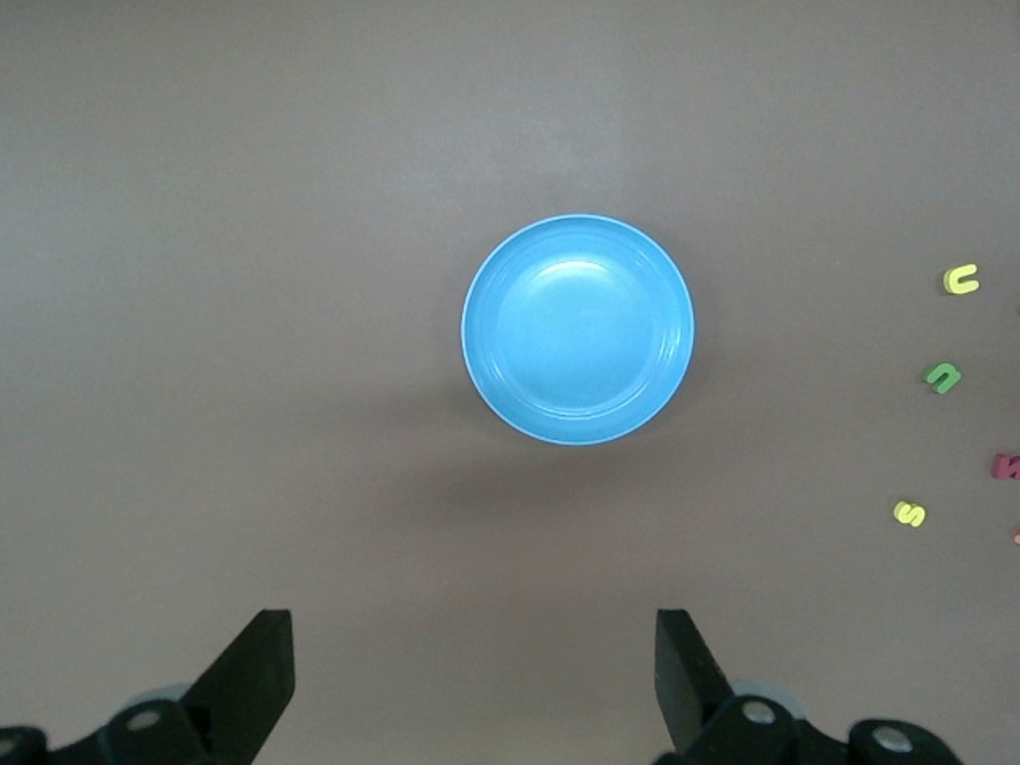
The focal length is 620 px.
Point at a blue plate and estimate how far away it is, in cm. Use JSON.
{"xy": [579, 311], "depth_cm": 53.9}
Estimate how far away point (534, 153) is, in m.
0.518
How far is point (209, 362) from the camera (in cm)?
56.0
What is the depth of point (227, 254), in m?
0.539
